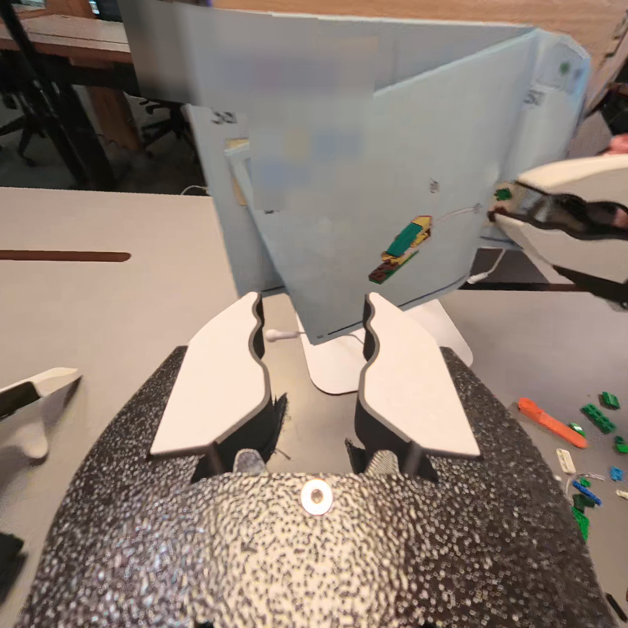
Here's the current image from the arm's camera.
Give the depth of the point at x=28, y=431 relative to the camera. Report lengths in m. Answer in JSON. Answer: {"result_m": 0.197}
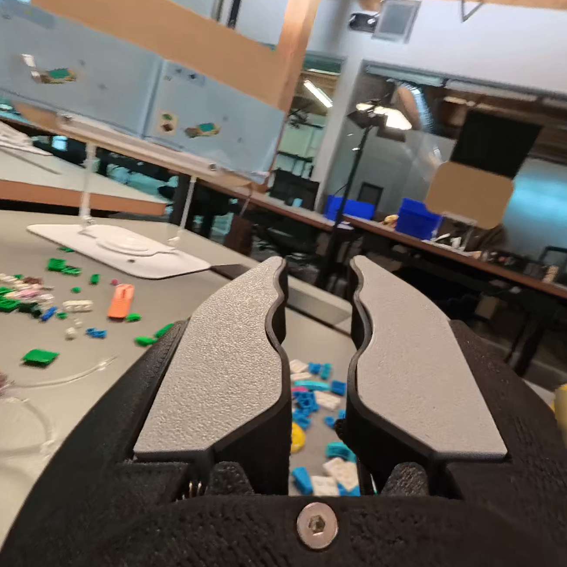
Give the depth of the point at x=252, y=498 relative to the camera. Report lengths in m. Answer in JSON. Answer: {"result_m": 0.054}
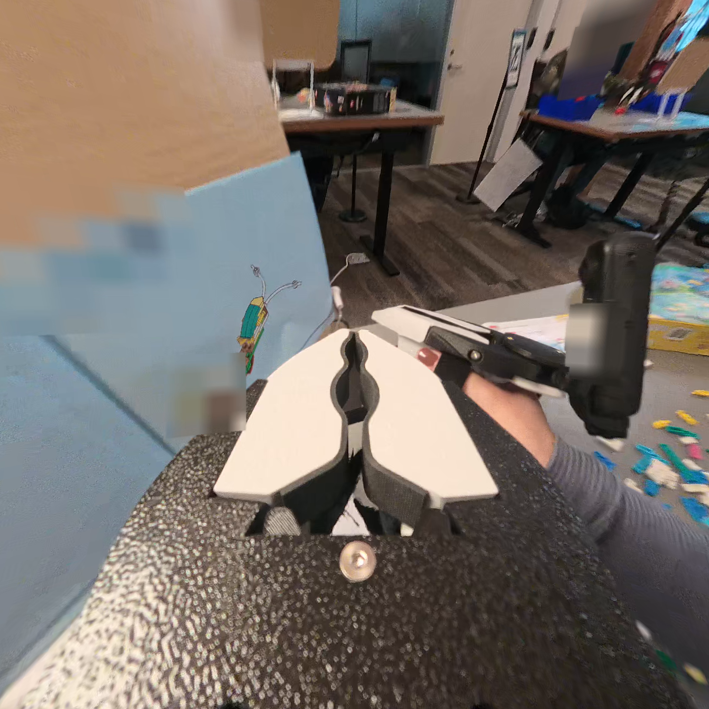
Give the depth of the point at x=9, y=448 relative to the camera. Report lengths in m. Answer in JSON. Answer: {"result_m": 0.105}
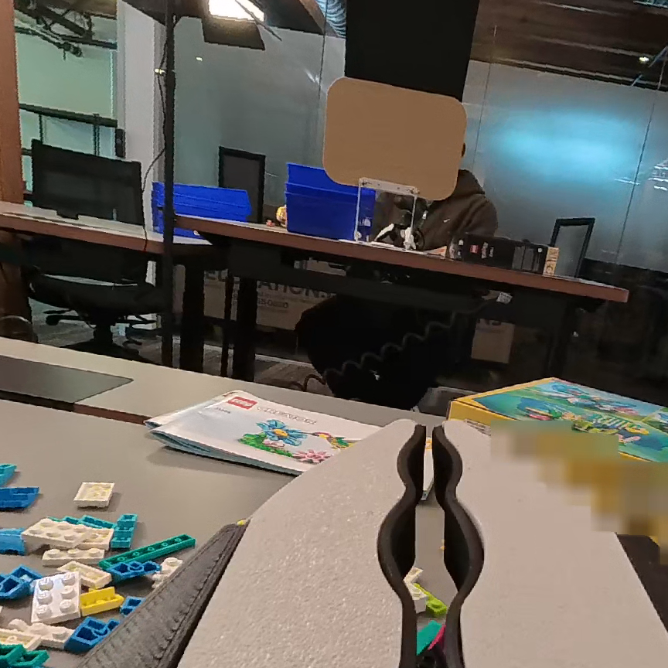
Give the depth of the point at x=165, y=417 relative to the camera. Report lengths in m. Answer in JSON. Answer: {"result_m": 0.497}
